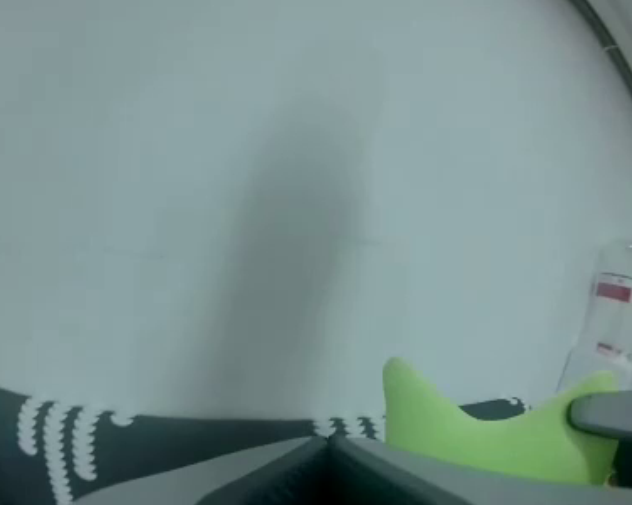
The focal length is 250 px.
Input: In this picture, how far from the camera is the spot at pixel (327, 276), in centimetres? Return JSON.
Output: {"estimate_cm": 47.8}
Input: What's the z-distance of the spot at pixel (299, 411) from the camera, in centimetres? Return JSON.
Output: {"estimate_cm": 45.6}
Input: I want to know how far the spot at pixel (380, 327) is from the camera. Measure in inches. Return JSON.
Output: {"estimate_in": 20.0}
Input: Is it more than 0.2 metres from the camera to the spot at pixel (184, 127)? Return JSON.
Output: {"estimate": true}
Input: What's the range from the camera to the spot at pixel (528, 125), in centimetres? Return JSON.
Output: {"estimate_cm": 63.2}
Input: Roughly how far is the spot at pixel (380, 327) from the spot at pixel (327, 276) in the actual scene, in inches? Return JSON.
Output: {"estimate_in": 6.3}
